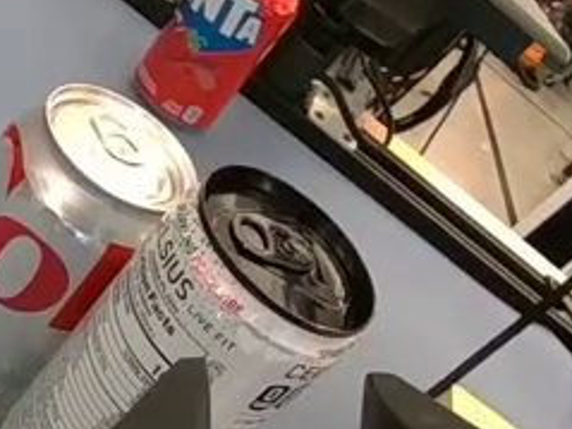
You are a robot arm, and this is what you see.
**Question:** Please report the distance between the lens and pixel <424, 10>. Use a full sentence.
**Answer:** In this image, the depth of pixel <424, 10> is roughly 0.606 metres.

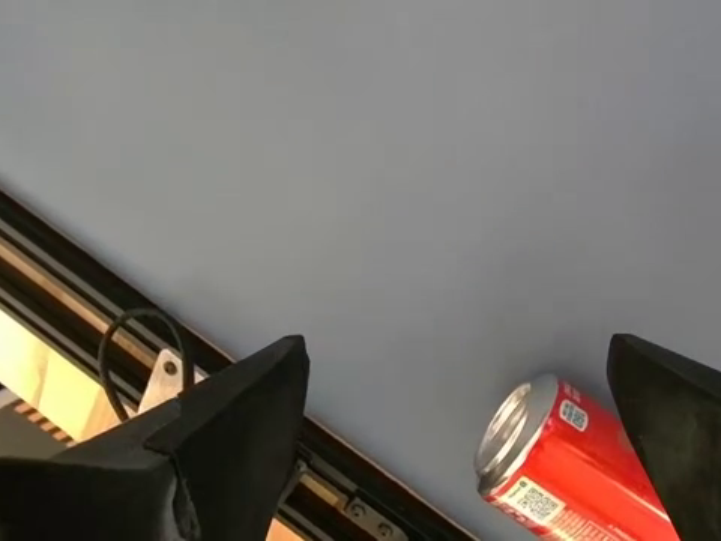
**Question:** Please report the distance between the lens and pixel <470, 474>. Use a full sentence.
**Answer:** In this image, the depth of pixel <470, 474> is roughly 0.264 metres.

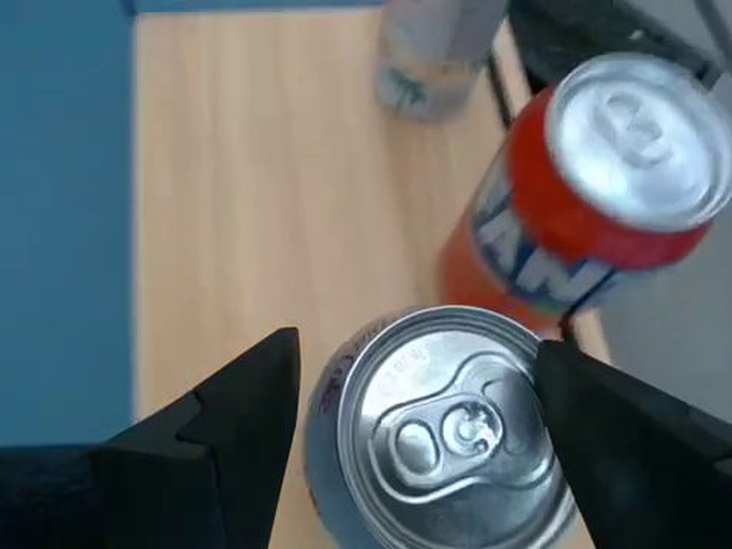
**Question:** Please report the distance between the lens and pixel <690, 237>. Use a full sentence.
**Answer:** In this image, the depth of pixel <690, 237> is roughly 0.132 metres.

